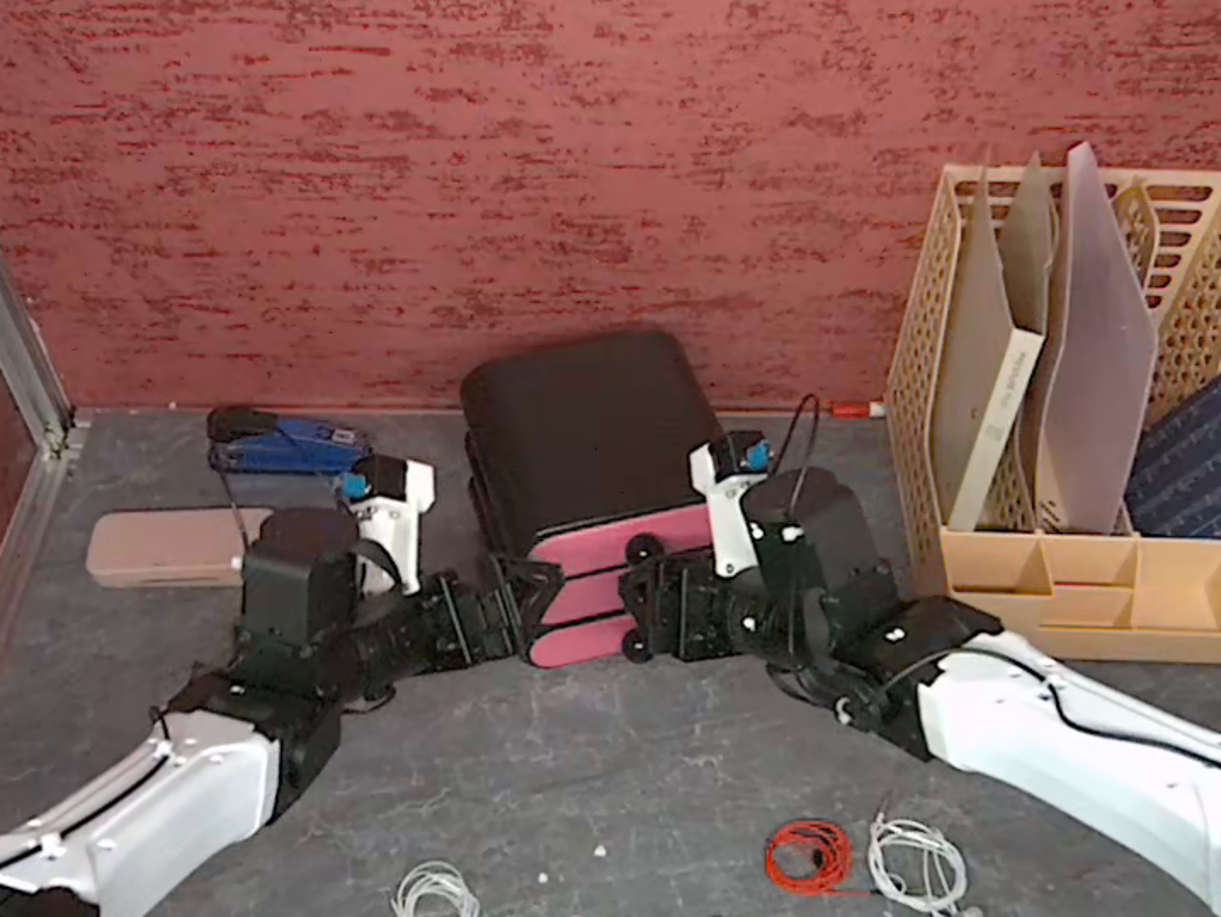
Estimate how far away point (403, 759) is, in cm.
99.1
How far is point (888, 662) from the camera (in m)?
0.64
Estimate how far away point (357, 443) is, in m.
1.18
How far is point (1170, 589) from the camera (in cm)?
105.4
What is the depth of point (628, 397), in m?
1.02
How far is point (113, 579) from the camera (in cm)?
110.2
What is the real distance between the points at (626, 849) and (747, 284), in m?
0.53
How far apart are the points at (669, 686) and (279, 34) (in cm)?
60.8
